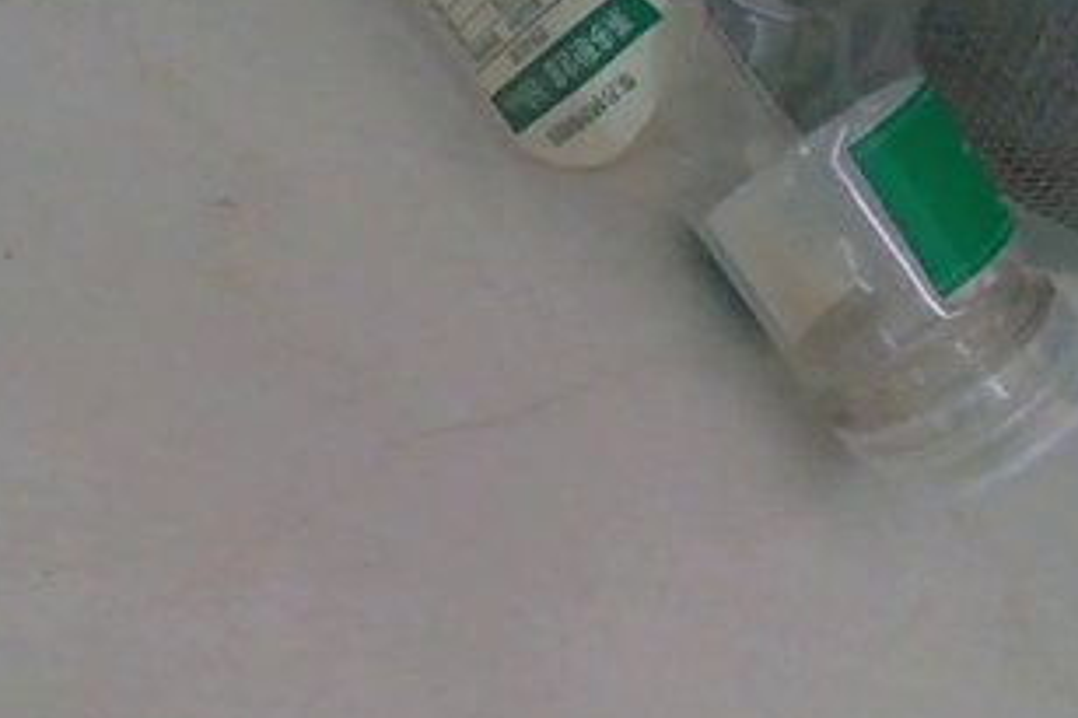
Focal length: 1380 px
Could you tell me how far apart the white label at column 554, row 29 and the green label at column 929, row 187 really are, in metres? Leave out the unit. 0.060
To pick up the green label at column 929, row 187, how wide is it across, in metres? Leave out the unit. 0.016
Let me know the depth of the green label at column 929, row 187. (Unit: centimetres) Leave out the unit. 20.1
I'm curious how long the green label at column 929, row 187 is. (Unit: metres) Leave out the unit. 0.026
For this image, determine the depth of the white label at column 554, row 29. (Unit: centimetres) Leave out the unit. 19.2
